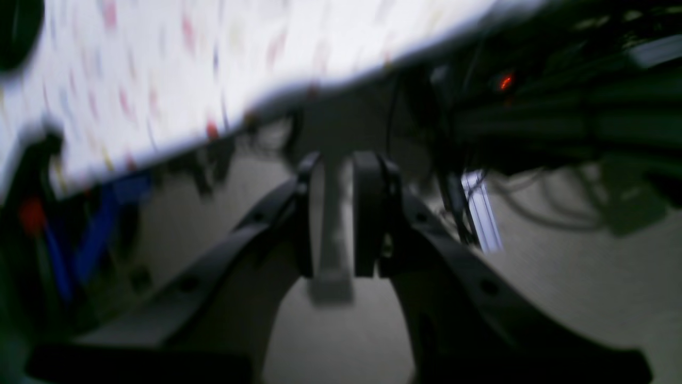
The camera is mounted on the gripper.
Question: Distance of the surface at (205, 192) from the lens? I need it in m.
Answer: 0.300 meters

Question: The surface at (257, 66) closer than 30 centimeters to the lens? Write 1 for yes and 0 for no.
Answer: 1

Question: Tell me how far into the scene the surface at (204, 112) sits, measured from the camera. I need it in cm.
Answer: 21.8 centimeters

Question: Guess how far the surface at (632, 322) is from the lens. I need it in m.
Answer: 0.222 meters

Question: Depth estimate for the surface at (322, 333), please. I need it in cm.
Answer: 26.0 centimeters

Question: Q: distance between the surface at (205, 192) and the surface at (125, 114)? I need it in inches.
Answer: 3.8 inches

